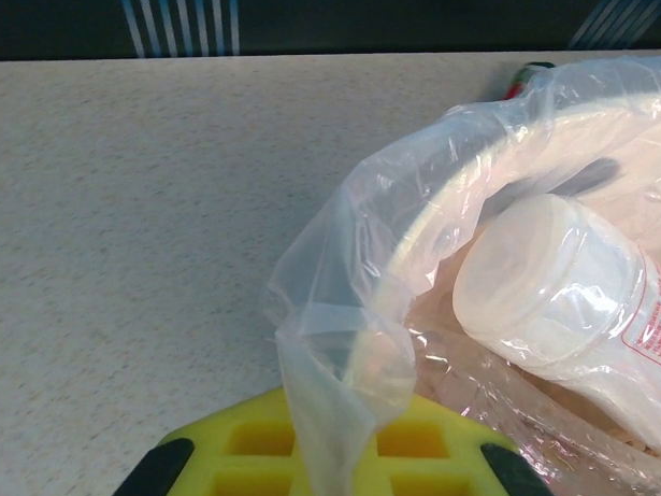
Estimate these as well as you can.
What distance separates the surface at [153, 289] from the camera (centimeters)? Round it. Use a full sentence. Looking through the camera, the surface at [153, 289] is about 38 centimeters away.
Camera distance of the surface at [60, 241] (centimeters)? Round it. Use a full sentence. The estimated depth of the surface at [60, 241] from the camera is 38 centimeters.
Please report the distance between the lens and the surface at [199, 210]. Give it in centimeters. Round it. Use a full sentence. The distance between the lens and the surface at [199, 210] is 42 centimeters.
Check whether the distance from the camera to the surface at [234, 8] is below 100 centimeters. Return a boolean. True
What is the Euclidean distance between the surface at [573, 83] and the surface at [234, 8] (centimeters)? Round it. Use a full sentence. Going straight from the surface at [573, 83] to the surface at [234, 8] covers 45 centimeters.
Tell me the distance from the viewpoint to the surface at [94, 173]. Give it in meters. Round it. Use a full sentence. The estimated depth of the surface at [94, 173] from the camera is 0.41 meters.
